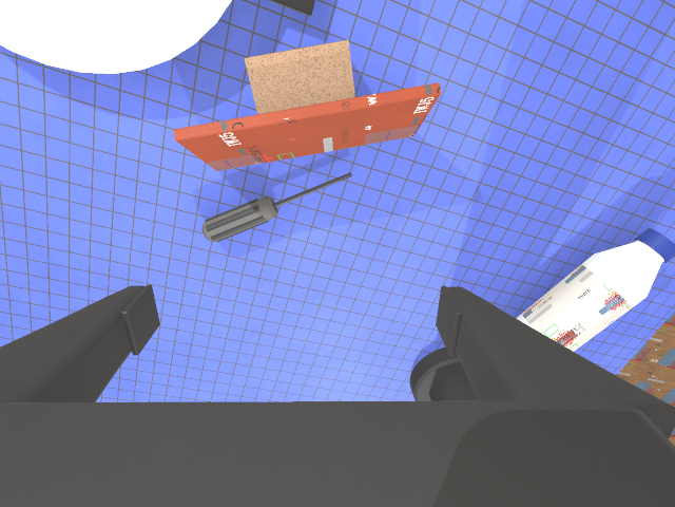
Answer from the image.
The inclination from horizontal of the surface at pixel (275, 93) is 0 degrees.
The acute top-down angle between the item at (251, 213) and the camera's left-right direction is 21 degrees.
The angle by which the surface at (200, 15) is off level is 30 degrees.
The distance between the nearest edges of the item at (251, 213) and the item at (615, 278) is 219 millimetres.
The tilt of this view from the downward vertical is 30 degrees.
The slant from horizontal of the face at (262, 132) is 59 degrees.
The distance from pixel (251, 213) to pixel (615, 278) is 306 millimetres.
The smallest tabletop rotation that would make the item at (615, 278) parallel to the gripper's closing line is 52 degrees.
